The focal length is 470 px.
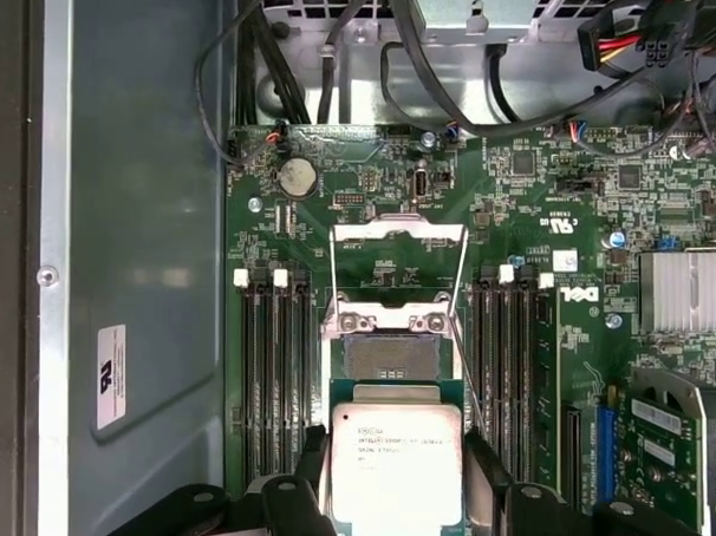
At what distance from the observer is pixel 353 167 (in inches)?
10.08

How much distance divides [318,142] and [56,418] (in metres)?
0.189

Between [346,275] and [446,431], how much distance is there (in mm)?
121

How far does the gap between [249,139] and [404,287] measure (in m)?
0.117

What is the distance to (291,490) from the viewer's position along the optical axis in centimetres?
10.6

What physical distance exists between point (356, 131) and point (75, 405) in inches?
7.62

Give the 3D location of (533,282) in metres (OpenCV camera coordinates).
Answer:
(0.090, 0.008, 0.239)

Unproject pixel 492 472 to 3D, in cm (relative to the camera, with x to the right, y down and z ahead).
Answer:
(3.6, 5.5, 12.3)

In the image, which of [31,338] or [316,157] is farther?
[316,157]

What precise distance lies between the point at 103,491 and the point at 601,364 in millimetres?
238

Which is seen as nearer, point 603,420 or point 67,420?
point 67,420

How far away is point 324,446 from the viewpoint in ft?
0.455

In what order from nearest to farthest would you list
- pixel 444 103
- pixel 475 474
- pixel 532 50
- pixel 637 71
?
pixel 475 474, pixel 444 103, pixel 637 71, pixel 532 50

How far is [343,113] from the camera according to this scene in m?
0.271

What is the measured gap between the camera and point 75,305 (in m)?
0.109

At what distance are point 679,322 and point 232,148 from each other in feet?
0.825

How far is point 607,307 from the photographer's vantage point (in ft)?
0.828

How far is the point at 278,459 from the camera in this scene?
25.0 cm

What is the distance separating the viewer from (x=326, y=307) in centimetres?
25.4

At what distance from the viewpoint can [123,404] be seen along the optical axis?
15.0 cm

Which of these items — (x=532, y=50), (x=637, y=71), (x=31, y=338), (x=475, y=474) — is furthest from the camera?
(x=532, y=50)

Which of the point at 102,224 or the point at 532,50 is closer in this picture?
the point at 102,224

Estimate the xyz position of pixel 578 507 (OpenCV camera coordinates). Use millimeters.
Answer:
(116, 126, 243)
